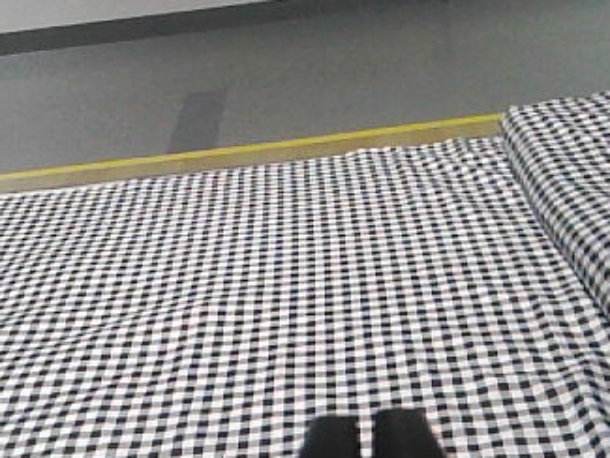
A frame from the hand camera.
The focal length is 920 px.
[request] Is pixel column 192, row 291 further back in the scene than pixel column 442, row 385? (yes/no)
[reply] yes
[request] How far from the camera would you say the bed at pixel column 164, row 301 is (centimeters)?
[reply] 114.0 centimetres
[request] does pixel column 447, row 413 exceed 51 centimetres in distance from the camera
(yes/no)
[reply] yes
